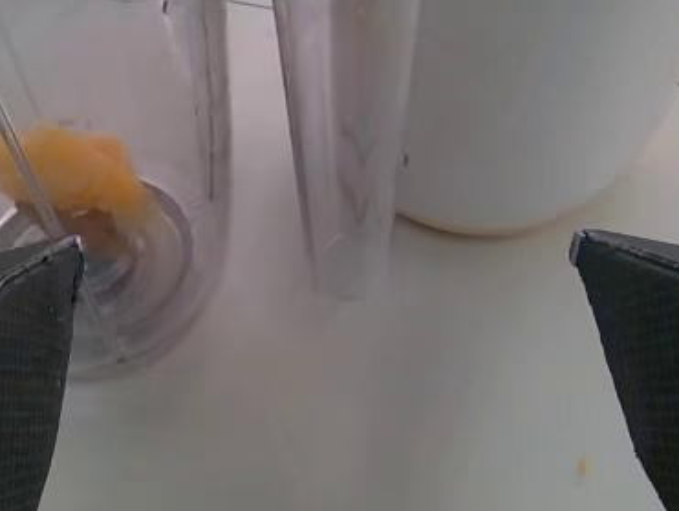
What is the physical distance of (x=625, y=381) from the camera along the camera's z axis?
96mm

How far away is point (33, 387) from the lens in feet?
0.258

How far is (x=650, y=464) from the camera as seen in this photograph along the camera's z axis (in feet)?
0.294

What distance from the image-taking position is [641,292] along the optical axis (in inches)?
3.56

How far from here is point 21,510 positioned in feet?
0.239

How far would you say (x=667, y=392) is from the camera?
86mm

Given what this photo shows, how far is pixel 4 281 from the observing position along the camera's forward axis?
0.075 m

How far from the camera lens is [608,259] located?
9.8 cm
